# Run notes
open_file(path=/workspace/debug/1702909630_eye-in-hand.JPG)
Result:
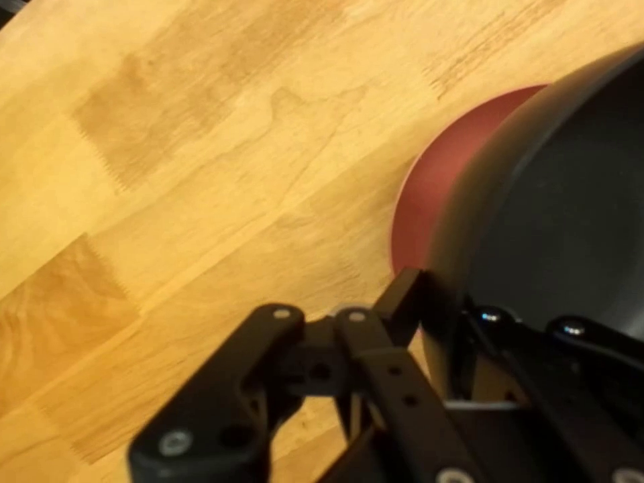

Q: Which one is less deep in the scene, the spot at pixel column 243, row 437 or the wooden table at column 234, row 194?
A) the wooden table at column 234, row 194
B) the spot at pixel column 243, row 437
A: B)
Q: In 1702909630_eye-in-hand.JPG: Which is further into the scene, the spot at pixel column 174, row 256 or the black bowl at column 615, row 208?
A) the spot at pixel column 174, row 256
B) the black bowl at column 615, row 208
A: A)
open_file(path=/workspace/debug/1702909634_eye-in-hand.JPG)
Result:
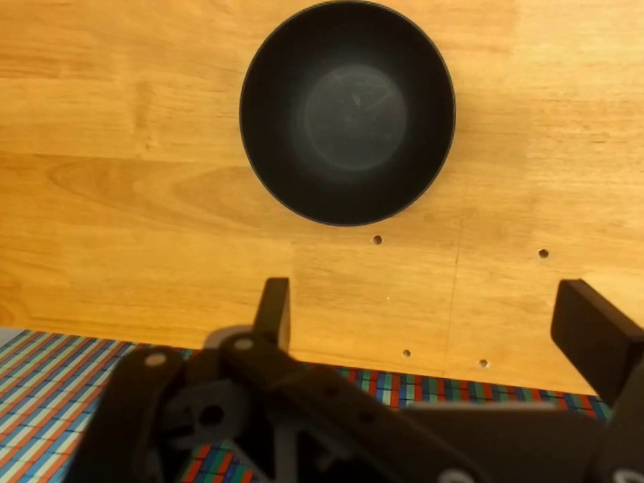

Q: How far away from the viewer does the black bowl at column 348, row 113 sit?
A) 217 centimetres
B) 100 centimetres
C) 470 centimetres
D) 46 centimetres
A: D)
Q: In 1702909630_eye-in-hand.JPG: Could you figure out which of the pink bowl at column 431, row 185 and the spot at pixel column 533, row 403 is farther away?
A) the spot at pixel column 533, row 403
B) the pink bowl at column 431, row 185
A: B)
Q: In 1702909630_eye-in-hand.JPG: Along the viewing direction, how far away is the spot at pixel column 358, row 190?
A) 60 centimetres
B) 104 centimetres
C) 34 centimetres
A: C)
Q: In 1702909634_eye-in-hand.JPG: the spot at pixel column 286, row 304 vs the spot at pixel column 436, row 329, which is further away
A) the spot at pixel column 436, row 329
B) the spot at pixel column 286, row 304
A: A)
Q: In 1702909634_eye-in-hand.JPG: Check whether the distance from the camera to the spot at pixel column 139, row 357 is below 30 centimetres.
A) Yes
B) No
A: A)
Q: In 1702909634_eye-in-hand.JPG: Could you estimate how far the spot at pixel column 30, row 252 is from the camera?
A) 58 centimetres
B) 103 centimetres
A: A)
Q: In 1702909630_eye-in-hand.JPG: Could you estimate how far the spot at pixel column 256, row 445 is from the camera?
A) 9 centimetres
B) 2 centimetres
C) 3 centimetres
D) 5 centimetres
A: A)
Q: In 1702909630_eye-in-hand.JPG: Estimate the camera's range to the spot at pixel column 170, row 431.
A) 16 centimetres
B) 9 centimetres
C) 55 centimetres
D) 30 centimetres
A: B)
